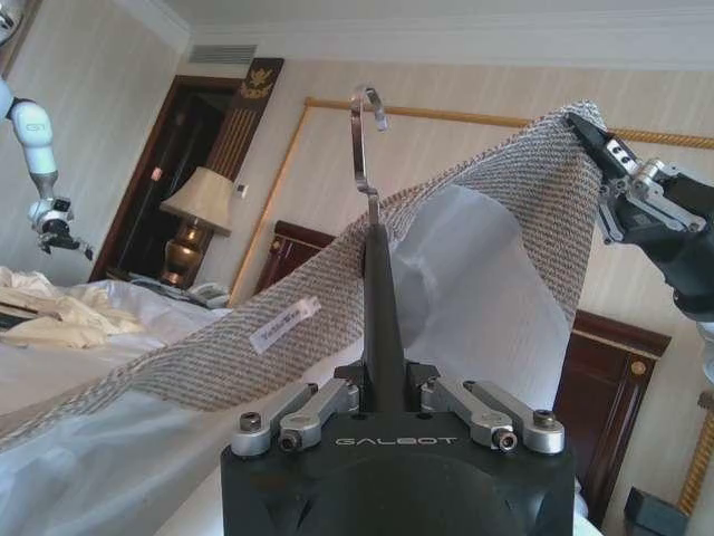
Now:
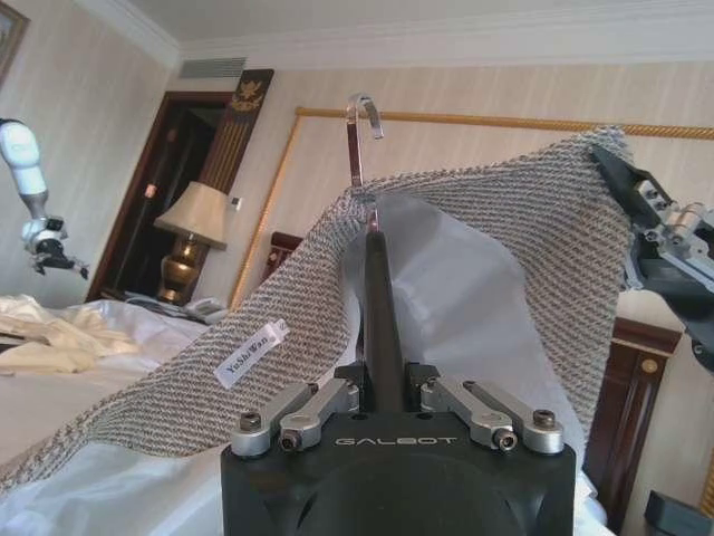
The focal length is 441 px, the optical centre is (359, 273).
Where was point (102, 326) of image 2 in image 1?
[108, 305]
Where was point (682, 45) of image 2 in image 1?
[689, 54]
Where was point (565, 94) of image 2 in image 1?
[571, 97]
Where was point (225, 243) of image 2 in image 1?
[229, 230]
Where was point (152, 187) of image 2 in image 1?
[158, 170]
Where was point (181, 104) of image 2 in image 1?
[190, 88]
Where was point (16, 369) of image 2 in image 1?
[29, 341]
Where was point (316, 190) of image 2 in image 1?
[321, 181]
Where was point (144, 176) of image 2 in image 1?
[151, 160]
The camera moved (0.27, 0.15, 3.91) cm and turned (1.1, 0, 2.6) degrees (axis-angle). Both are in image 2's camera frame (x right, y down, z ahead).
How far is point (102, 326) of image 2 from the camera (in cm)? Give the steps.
Same point in image 1: (108, 305)
Lens distortion: small
With the camera's turn undone = (108, 305) rotated by (-1.1, 0, -2.6) degrees = (109, 325)
Shift in x = 109 - 102 = 7 px, too small to triangulate
Depth: about 145.3 cm
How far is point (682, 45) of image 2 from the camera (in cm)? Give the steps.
Same point in image 1: (689, 54)
Lens distortion: small
With the camera's turn undone = (689, 54) rotated by (-1.1, 0, -2.6) degrees = (676, 50)
Shift in x = 676 - 682 = -6 px, too small to triangulate
Depth: about 180.1 cm
